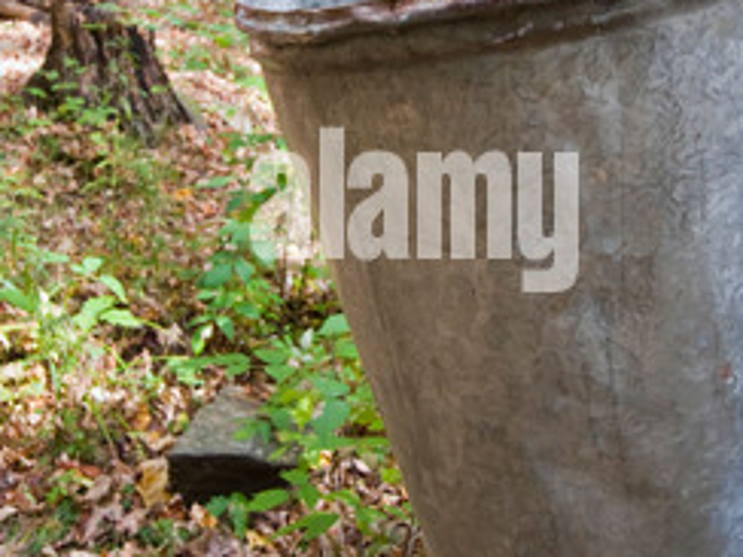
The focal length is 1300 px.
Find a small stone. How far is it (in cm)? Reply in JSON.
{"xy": [226, 451], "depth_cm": 190.6}
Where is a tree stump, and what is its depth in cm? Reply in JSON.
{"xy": [108, 71], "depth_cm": 310.1}
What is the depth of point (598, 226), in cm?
118.9
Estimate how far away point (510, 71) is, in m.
1.163
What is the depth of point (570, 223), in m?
1.187
